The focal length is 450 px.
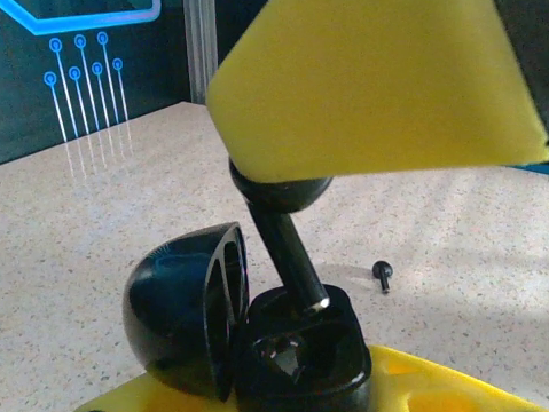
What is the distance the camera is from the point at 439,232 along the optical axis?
423 mm

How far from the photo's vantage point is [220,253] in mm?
74

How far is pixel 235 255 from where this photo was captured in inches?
3.52

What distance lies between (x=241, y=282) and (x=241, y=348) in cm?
2.5

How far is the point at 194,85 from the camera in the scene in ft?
2.658

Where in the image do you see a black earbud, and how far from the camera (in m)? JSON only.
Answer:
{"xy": [283, 237], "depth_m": 0.068}

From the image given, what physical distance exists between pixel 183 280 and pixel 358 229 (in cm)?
37.8

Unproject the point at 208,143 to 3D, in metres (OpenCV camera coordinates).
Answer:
(-0.091, -0.086, 0.626)

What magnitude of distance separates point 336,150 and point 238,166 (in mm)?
15

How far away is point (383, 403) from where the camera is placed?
6.3cm

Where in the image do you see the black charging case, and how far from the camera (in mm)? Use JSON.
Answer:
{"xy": [297, 382], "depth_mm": 59}

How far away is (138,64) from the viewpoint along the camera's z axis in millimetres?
706

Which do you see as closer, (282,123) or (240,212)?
(282,123)

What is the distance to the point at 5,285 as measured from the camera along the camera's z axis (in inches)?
14.09

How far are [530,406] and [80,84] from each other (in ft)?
2.210

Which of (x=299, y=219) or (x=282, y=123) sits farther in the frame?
(x=299, y=219)

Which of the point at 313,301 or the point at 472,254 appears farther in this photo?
the point at 472,254

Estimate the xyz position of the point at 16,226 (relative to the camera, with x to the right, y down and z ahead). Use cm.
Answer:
(-24.3, 1.9, 43.6)

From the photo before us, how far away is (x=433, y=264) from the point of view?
37.8cm
